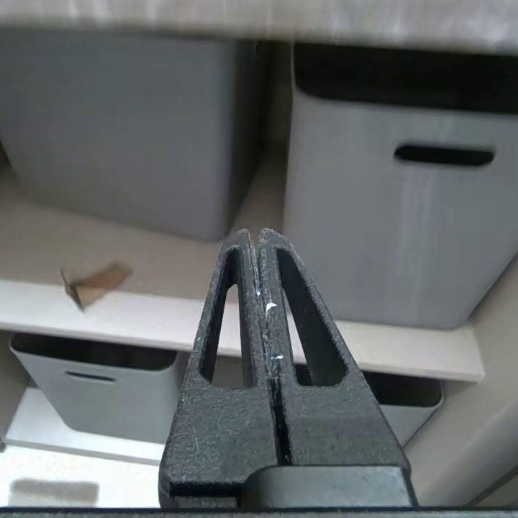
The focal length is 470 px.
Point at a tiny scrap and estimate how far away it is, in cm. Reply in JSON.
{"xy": [91, 286], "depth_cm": 61.0}
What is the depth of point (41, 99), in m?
0.544
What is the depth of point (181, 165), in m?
0.565
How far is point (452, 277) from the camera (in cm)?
49.2
